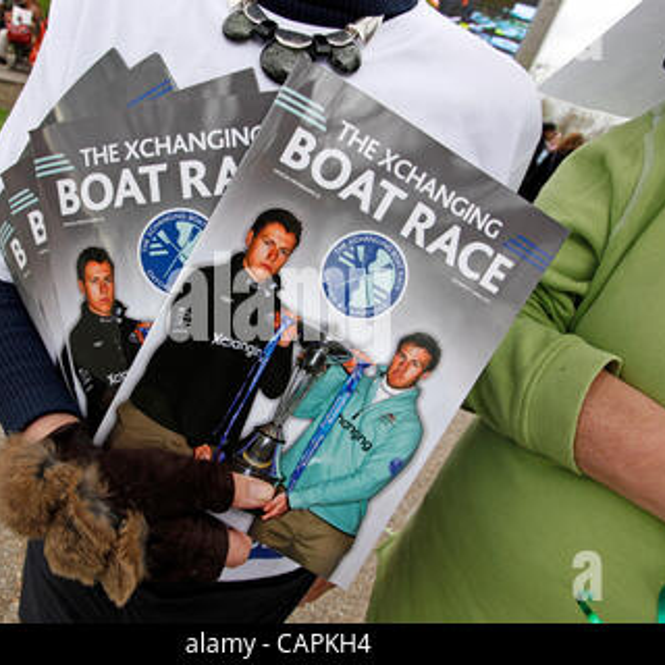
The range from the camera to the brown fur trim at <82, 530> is 41.7 cm.
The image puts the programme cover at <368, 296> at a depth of 44.5 cm.
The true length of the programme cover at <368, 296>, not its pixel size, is 31.4 cm.
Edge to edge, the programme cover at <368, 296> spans 22.2 cm.
